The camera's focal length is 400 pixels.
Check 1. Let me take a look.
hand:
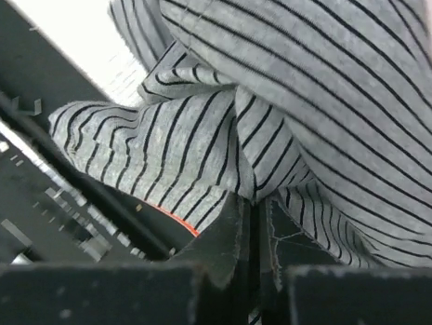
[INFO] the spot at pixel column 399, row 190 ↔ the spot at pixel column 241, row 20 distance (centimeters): 9
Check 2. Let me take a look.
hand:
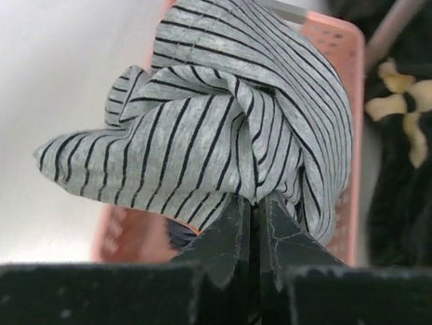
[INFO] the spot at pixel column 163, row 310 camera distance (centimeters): 3
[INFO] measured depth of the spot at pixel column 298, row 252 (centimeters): 8
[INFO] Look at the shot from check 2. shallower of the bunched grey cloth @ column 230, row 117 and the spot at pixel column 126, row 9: bunched grey cloth @ column 230, row 117
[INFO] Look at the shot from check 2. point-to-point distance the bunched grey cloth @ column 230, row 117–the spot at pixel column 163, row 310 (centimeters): 10
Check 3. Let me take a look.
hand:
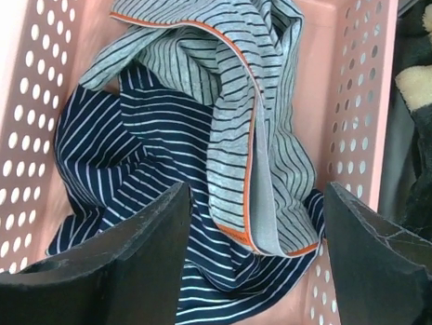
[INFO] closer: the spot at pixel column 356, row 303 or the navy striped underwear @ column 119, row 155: spot at pixel column 356, row 303
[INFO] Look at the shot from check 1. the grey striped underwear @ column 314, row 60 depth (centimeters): 12
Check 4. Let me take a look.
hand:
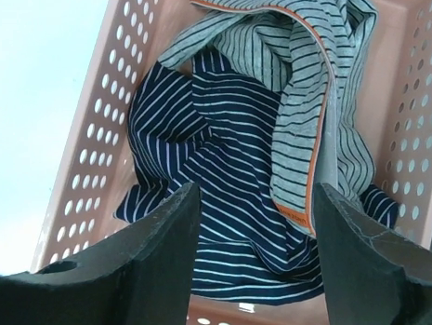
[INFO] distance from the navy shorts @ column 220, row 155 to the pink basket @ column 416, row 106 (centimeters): 14
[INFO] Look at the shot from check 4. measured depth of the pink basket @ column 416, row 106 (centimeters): 26
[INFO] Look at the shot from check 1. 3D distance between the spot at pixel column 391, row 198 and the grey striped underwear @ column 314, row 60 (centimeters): 7
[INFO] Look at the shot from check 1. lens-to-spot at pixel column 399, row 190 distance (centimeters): 15
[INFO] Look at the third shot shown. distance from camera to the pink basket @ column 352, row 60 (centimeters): 28
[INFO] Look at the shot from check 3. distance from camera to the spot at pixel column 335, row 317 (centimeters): 25
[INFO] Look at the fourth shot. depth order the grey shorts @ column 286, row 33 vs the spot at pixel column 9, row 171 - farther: spot at pixel column 9, row 171
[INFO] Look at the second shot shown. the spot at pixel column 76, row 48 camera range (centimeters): 45
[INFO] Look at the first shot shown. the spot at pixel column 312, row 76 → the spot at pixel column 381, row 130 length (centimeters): 3
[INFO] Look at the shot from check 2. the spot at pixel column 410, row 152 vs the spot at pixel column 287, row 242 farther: spot at pixel column 410, row 152
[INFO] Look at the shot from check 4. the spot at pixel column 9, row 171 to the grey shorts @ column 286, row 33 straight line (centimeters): 22
